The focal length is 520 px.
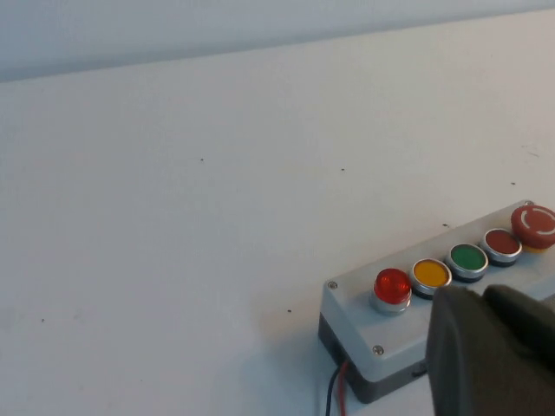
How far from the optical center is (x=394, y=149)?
1.967 feet

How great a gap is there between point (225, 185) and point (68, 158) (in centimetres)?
18.8

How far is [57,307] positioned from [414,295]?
0.299 metres

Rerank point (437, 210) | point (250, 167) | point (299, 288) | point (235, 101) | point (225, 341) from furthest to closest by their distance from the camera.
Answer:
point (235, 101), point (250, 167), point (437, 210), point (299, 288), point (225, 341)

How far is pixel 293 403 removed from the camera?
1.291ft

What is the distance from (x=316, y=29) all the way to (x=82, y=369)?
0.575 metres

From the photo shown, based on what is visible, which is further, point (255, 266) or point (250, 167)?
point (250, 167)

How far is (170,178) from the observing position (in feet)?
1.876

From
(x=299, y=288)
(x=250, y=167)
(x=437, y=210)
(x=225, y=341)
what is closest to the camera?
(x=225, y=341)

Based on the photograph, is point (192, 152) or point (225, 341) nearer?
point (225, 341)

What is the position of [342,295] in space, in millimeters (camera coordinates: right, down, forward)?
(51, 58, 376)

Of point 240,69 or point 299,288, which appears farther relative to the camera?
point 240,69

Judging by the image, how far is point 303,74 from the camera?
28.16 inches

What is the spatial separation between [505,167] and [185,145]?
35.7 cm

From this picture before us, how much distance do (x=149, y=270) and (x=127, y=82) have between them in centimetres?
32.9

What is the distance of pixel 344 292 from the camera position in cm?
37.8

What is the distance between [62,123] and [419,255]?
46.4 centimetres

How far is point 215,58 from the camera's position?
2.458ft

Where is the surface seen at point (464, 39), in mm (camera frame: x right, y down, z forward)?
(280, -256, 773)

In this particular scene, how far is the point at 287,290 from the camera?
0.464 meters

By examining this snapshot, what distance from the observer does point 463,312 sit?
0.335 feet

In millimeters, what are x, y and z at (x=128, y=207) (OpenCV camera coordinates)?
(-147, -8, 542)

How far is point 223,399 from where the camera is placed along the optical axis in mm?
397
